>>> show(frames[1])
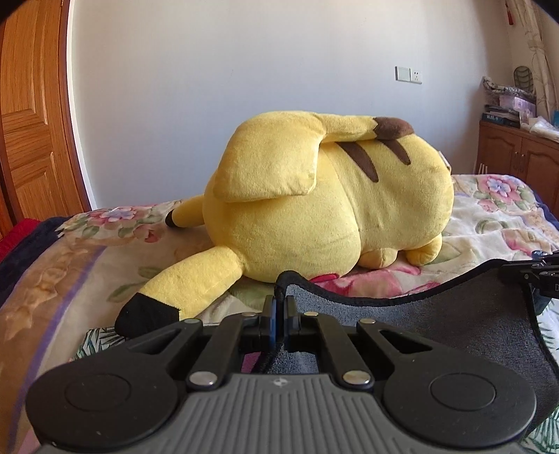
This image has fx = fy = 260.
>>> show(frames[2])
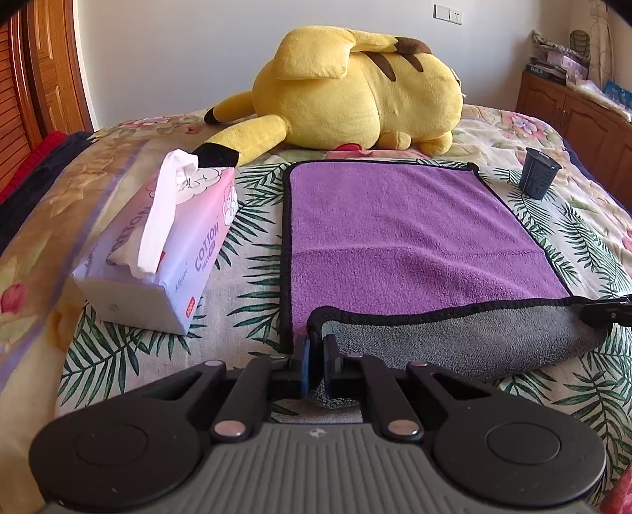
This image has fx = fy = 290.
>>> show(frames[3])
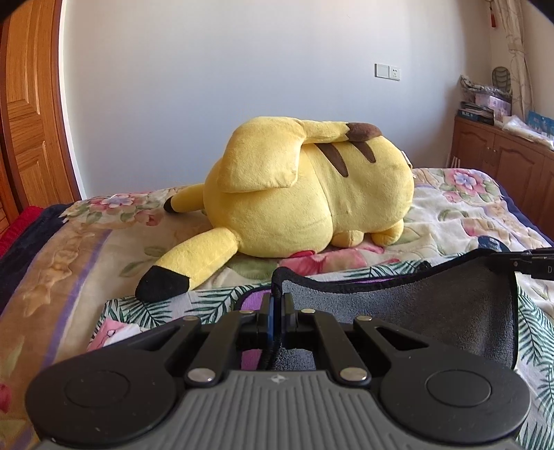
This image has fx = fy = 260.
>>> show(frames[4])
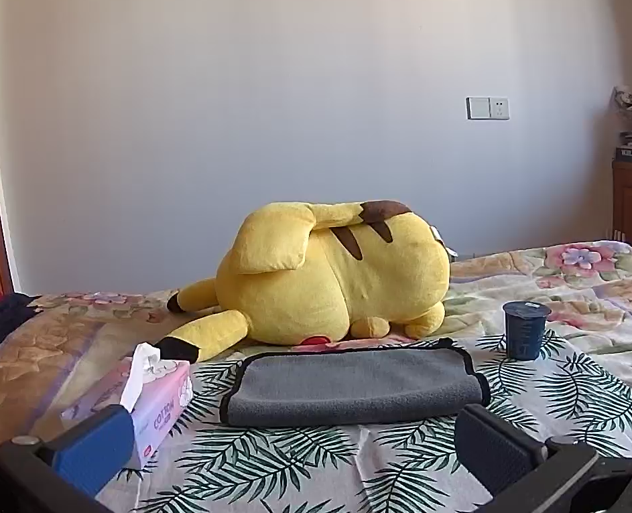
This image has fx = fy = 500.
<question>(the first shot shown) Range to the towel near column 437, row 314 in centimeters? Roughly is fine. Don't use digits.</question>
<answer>nineteen centimetres</answer>
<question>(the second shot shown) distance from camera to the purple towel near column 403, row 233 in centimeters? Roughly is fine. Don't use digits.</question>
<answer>twenty-seven centimetres</answer>
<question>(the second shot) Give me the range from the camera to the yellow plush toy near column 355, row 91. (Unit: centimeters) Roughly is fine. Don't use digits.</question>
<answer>forty centimetres</answer>
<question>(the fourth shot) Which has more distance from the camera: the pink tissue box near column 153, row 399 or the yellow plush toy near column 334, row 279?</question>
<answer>the yellow plush toy</answer>
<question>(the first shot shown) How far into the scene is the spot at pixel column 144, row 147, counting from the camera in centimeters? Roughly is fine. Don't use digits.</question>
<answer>one hundred twenty-three centimetres</answer>
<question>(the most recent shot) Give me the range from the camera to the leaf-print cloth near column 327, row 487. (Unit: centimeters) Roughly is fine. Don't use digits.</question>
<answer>forty-one centimetres</answer>
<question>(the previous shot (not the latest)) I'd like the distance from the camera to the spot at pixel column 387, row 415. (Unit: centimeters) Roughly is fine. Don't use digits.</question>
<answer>four centimetres</answer>
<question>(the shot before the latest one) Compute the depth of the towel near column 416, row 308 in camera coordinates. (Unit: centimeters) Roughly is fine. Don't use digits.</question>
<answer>nineteen centimetres</answer>
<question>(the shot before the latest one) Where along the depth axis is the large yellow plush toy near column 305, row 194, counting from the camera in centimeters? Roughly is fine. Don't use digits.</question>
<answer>forty centimetres</answer>
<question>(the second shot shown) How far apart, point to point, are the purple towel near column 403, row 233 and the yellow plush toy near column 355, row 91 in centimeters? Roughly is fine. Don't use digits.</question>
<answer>twenty-nine centimetres</answer>
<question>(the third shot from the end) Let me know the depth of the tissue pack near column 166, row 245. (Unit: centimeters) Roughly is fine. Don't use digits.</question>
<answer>eighteen centimetres</answer>
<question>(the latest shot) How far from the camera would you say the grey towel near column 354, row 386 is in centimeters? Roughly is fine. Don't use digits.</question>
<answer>fifty-eight centimetres</answer>
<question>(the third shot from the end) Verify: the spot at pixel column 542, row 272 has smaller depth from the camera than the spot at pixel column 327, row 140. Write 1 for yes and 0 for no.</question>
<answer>1</answer>
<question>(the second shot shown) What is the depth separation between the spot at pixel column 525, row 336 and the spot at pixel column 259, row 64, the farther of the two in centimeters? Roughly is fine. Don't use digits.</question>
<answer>ninety-seven centimetres</answer>
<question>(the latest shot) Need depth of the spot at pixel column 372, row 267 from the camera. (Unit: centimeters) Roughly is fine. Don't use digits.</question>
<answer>eighty-one centimetres</answer>
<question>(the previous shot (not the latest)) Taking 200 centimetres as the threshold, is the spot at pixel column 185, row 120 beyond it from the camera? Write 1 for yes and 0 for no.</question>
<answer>0</answer>
